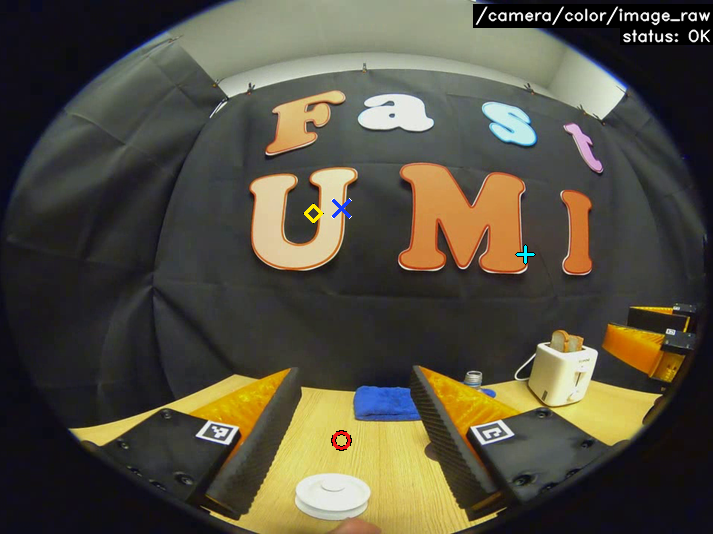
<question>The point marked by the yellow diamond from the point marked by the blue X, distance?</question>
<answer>~7.6cm.</answer>
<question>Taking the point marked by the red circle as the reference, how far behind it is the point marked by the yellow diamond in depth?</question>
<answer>~26.8cm.</answer>
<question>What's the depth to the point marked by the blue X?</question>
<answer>~59.5cm.</answer>
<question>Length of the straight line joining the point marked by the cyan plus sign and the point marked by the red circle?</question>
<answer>~65.5cm.</answer>
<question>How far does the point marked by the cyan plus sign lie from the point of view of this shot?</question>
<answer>~51.5cm.</answer>
